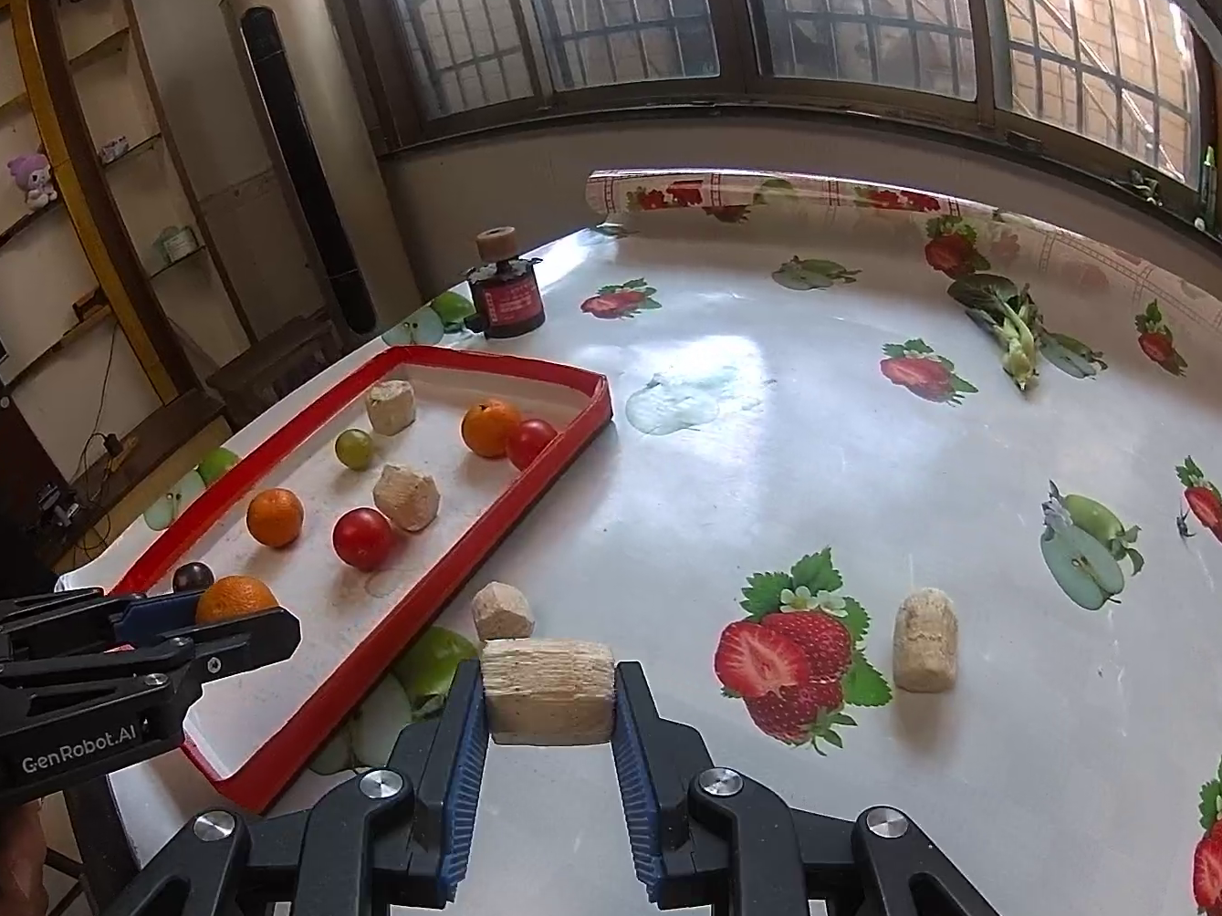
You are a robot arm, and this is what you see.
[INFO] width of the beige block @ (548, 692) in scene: 26 mm
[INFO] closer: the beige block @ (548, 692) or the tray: the beige block
